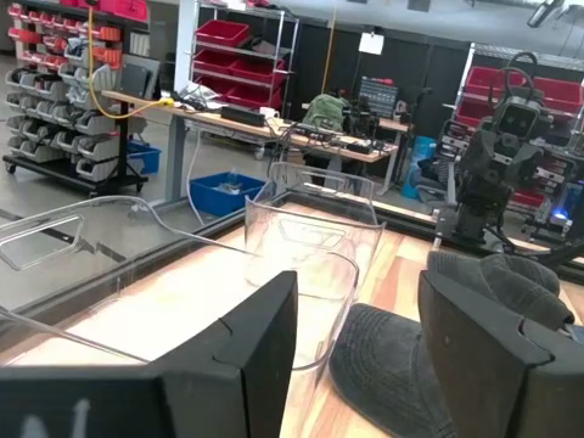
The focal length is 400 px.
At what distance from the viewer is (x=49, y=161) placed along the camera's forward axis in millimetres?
3188

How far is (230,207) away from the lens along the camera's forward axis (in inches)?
116.27

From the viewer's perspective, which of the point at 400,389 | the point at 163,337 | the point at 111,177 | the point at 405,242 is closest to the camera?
the point at 400,389

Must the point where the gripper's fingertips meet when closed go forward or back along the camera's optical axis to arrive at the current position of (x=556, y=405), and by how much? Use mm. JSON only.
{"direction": "back", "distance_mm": 59}

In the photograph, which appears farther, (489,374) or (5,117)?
(5,117)

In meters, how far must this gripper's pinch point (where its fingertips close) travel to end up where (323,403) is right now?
0.247

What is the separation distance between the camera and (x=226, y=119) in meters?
2.352

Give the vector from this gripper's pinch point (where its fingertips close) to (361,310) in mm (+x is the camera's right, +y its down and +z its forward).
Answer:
(51, 71, 279)

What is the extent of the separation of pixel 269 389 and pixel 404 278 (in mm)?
528

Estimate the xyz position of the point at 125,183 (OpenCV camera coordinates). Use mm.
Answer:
(-1292, -280, 3194)

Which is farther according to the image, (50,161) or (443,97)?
(443,97)

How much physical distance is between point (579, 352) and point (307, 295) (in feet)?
1.262

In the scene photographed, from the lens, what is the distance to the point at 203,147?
4.445m

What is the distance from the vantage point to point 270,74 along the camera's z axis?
440.0cm

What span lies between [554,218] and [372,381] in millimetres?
3900

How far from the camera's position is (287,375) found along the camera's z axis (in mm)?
91

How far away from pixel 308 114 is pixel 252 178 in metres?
0.707

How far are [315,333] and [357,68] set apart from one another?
4479 millimetres

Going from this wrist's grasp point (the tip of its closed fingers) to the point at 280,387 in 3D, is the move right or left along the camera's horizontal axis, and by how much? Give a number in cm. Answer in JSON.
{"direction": "left", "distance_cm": 2.2}

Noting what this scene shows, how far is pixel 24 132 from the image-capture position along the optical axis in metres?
3.092

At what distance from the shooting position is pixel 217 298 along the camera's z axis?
1.441 feet

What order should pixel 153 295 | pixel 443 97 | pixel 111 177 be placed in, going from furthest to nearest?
pixel 443 97, pixel 111 177, pixel 153 295

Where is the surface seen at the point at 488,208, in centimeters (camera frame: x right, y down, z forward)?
(36.3, -1.9, 69.8)

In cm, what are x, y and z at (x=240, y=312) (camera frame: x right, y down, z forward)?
(-1.0, 1.9, 8.0)

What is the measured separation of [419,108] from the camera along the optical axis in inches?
167.36

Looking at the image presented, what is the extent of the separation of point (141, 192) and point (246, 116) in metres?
1.308

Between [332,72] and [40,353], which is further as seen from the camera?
[332,72]
